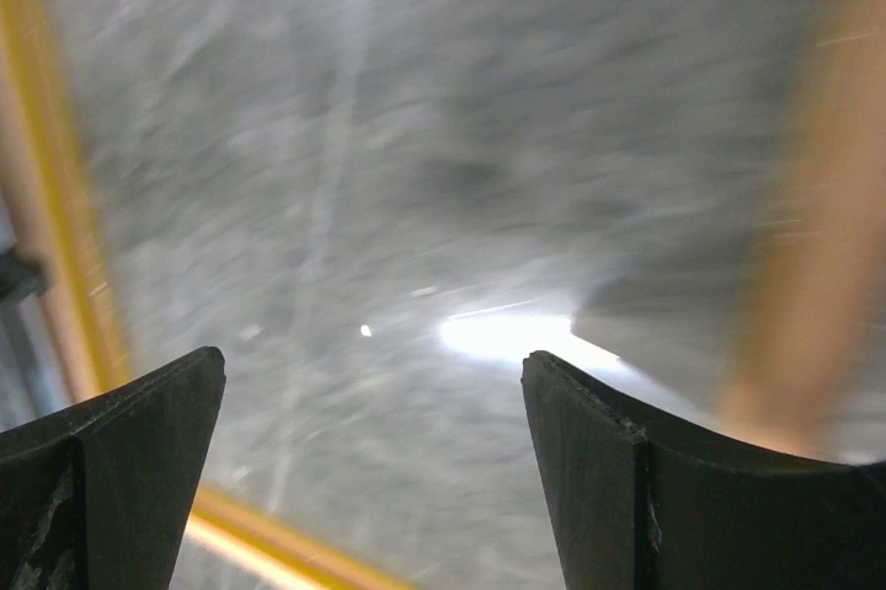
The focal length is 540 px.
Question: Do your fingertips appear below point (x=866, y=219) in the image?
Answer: yes

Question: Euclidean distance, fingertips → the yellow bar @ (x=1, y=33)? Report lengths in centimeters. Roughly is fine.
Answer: 27 centimeters

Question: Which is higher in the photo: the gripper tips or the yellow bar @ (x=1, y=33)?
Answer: the yellow bar @ (x=1, y=33)

